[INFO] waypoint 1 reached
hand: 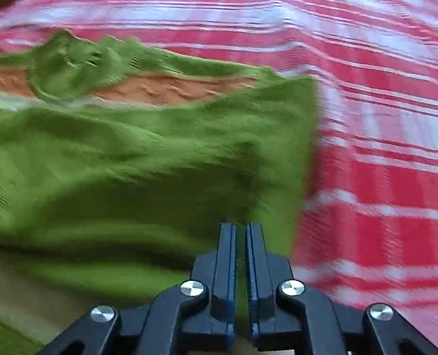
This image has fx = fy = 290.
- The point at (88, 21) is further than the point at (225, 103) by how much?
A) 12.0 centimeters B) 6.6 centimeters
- A
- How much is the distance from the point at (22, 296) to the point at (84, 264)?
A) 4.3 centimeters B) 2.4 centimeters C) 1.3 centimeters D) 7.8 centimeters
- A
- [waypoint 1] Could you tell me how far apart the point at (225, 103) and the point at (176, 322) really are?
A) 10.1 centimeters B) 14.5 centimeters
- B
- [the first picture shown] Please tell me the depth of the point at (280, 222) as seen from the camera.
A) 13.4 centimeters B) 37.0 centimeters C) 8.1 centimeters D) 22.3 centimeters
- A
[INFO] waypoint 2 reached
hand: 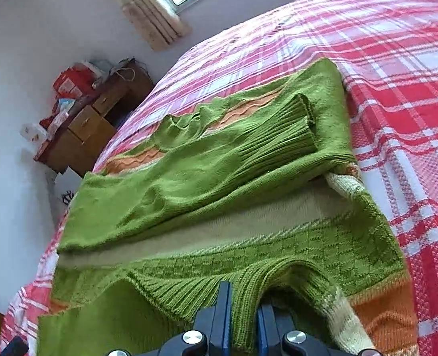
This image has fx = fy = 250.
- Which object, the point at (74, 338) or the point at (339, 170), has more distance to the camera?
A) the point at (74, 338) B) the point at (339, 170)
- A
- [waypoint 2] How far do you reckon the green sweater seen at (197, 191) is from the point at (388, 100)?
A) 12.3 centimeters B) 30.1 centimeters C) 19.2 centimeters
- C
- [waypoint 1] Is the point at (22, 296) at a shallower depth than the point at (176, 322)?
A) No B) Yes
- A
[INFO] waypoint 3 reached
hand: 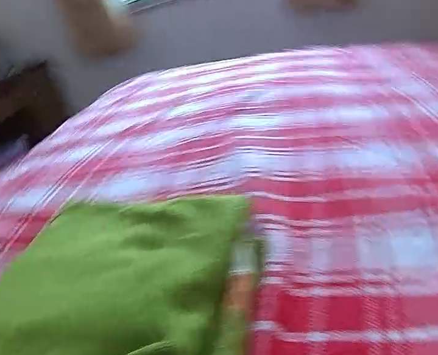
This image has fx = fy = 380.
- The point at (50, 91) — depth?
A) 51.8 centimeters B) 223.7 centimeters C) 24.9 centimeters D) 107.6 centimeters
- B
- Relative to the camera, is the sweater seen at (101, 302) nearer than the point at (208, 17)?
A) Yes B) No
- A
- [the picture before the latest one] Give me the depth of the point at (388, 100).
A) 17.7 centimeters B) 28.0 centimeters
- A
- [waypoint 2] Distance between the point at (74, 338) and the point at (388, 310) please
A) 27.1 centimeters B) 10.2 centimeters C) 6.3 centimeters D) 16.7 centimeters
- A
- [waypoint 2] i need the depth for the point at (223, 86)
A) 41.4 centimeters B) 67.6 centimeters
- A
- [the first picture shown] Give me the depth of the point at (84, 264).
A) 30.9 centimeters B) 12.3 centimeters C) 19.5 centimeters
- B
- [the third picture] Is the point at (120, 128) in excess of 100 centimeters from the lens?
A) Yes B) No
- B
